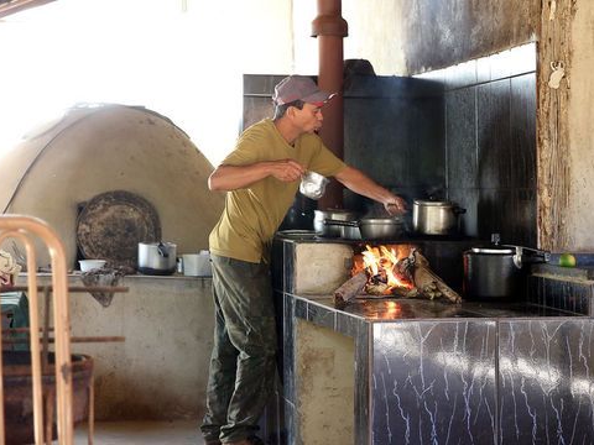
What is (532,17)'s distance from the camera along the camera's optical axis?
19.9 ft

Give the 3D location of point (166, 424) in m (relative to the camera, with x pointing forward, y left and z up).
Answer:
(7.96, 0.93, -1.45)

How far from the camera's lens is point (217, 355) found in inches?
270

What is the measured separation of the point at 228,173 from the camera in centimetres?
611

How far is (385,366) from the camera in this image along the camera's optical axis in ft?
16.7

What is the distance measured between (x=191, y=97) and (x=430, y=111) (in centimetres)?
819

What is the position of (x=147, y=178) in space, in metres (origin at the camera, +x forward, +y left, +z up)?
(8.75, 1.17, 0.35)

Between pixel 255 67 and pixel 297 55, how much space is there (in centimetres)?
78

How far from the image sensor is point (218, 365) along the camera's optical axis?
685cm

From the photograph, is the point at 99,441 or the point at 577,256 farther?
the point at 99,441

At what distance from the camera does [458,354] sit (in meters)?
5.14

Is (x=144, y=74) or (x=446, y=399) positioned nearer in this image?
(x=446, y=399)

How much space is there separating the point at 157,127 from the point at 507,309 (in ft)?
14.8

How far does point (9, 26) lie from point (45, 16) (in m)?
0.51

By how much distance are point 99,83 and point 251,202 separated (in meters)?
9.81

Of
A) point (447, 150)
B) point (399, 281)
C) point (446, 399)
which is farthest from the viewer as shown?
point (447, 150)

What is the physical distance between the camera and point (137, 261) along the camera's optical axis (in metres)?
8.40

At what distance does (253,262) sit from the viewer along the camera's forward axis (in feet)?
21.3

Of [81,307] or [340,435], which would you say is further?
[81,307]

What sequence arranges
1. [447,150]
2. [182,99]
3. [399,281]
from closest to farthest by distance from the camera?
[399,281]
[447,150]
[182,99]

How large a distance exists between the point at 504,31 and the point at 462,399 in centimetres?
238

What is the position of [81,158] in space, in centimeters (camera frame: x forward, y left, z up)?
(874, 169, 50)

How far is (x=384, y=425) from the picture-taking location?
5067 mm
